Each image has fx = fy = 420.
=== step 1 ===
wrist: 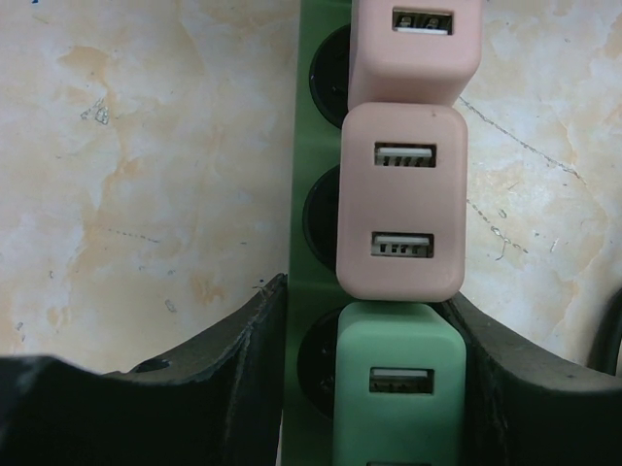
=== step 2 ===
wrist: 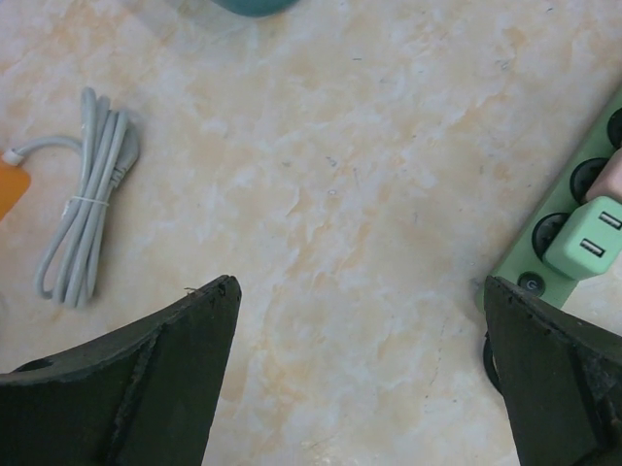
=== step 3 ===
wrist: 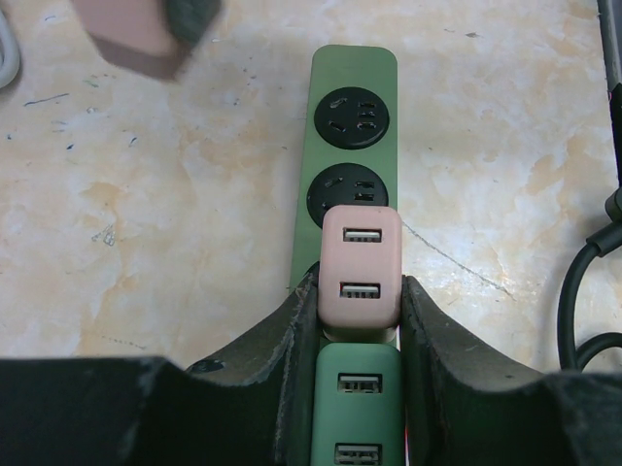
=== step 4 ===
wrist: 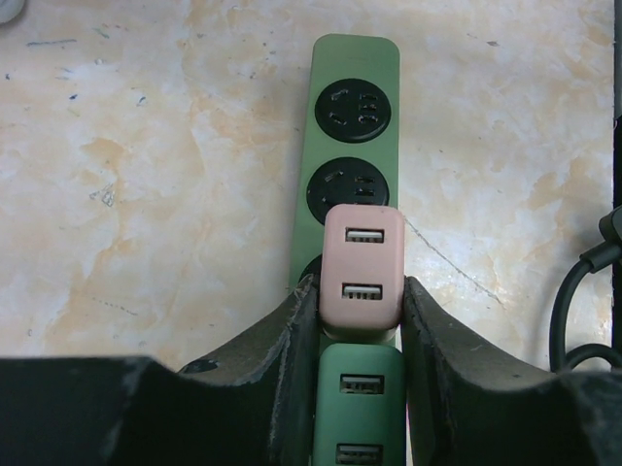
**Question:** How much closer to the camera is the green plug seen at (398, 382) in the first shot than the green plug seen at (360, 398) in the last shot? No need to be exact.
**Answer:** 0.03m

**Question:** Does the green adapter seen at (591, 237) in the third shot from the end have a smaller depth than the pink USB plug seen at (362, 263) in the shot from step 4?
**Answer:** No

